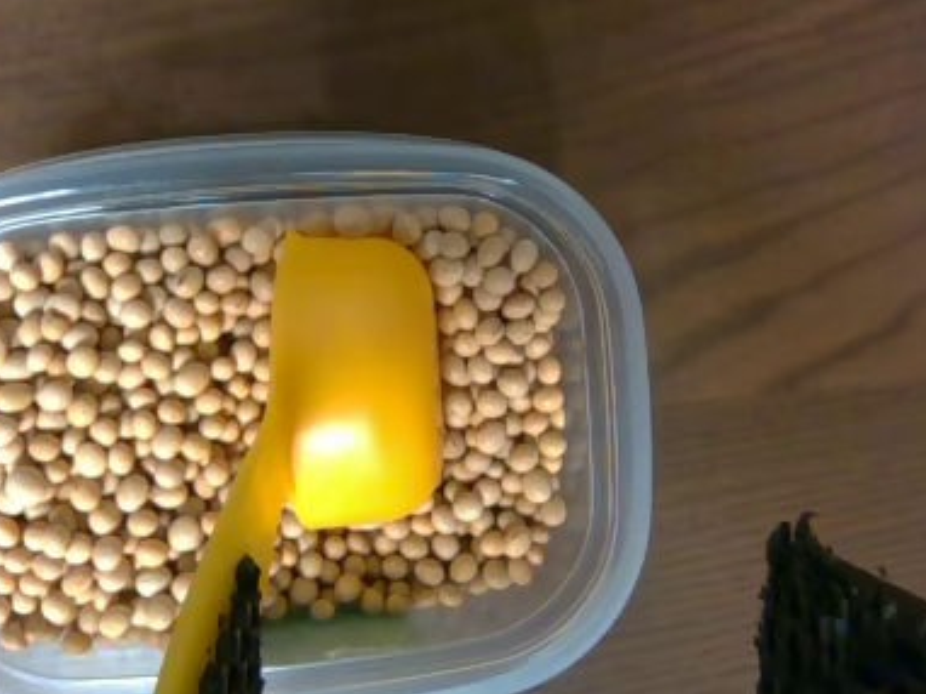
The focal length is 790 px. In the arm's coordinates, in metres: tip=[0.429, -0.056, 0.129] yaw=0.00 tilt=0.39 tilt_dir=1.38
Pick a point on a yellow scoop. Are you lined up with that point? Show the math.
Yellow scoop: pixel (355, 382)
Where the gripper would land: (324, 514)
Gap right in the image ≈ 0.005 m
Gap up in the image ≈ 0.026 m
Image right, in the arm's axes = (cos(yaw), sin(yaw)) = (cos(0.00), sin(0.00)) = (1.000, 0.000)
Image up, in the arm's axes = (-sin(yaw), cos(yaw)) = (0.000, 1.000)
Move = gap right × image right + gap up × image up = 0.005 × (1.000, 0.000) + 0.026 × (0.000, 1.000) = (0.005, 0.026) m
New position = tip + move = (0.429, -0.056) + (0.005, 0.026) = (0.434, -0.030) m
Distance to move = √(0.005² + 0.026²) = 0.026 m
Lined up (within 0.02 m)? 0.026 ≥ 0.02, so no
